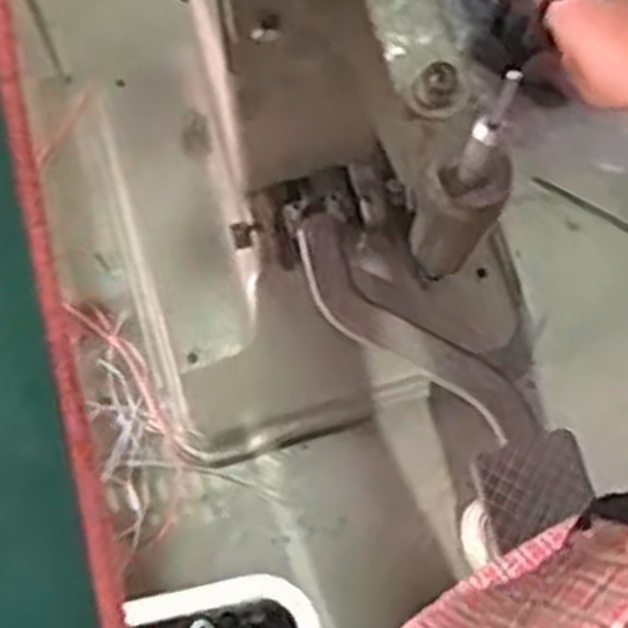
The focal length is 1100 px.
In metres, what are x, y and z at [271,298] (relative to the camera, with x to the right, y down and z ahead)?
(-0.051, -0.019, 1.329)

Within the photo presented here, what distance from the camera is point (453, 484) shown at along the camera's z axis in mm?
1384

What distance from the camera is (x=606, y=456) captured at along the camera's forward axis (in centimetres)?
141.2

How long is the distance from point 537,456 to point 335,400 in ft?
0.862

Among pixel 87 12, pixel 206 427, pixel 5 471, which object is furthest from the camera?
pixel 87 12

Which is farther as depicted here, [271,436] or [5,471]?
[271,436]

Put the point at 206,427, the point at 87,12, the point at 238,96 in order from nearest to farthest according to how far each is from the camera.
the point at 238,96
the point at 206,427
the point at 87,12

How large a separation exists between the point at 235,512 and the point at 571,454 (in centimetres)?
42.2

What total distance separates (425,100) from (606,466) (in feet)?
3.129

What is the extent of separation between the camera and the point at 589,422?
1.420m

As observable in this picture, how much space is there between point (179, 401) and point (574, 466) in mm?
473

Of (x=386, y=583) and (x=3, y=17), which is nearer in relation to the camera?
(x=3, y=17)

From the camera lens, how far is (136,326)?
55.17 inches

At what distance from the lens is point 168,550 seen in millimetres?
1367

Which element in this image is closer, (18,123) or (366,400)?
(18,123)

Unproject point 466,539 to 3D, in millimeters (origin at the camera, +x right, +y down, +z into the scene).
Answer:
(187, 275, 1368)

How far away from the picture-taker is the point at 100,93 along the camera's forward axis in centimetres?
142.6

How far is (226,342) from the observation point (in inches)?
52.83

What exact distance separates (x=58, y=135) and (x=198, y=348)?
0.408 meters

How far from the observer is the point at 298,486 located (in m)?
1.397

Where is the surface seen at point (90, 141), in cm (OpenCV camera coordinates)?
(-29.8, -23.0, 145.5)

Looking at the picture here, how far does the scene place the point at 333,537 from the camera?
1.403 meters

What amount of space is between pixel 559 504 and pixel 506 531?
0.235ft
